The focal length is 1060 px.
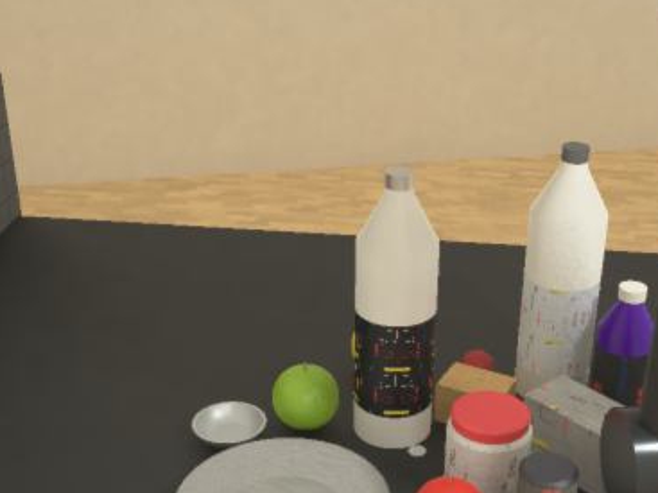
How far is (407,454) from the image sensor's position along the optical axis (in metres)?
1.16

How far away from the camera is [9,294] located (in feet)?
4.97

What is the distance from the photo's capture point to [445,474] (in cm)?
108.9

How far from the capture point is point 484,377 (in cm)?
121.1

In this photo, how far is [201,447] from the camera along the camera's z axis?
1176 millimetres

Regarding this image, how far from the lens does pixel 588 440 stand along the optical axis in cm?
107.1

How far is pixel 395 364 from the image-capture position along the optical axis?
44.28 inches
